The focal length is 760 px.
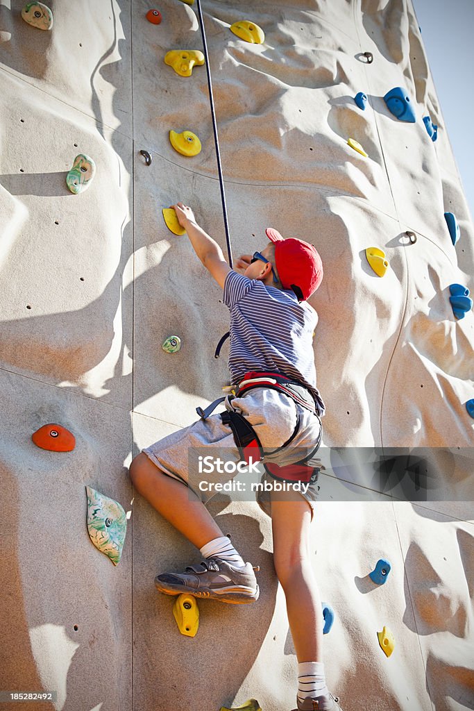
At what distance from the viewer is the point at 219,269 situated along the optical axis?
8.30ft

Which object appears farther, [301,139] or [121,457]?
[301,139]

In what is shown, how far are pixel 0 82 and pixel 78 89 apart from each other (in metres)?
0.37

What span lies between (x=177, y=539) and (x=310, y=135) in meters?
2.05

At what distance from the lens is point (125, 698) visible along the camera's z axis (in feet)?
6.45

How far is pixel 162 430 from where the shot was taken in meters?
2.48

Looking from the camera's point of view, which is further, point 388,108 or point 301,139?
point 388,108

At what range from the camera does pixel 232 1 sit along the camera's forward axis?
3854mm

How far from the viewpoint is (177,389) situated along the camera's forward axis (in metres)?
2.62

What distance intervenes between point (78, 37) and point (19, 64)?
361 mm

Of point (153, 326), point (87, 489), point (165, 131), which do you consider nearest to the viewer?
point (87, 489)

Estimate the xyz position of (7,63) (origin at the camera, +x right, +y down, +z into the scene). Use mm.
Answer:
(-801, -1017, 2656)

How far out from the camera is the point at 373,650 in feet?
8.28

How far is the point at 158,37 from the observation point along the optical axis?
3408 millimetres

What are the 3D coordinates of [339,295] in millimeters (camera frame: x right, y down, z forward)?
(423, -247, 3137)

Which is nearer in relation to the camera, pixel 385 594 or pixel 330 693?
pixel 330 693

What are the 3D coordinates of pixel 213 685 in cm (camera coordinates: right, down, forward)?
(-7, 91, 211)

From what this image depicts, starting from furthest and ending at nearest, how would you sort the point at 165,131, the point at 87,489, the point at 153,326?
the point at 165,131 > the point at 153,326 > the point at 87,489

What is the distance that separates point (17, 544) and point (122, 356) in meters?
0.81

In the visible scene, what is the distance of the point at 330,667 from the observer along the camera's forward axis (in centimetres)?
238

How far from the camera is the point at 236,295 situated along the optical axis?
239 centimetres

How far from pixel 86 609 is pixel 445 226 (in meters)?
2.84

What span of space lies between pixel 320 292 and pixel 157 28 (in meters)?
1.42
